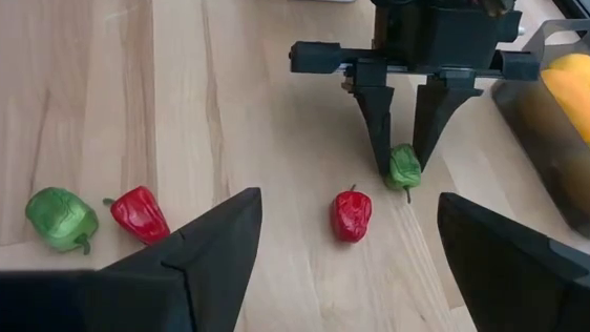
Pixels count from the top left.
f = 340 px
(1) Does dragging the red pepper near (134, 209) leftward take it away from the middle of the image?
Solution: yes
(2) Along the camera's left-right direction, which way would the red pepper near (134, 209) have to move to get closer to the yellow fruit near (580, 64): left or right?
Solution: right
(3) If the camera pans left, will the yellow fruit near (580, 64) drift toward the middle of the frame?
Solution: no
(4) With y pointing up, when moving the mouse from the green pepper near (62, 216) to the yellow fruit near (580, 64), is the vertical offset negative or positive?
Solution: positive
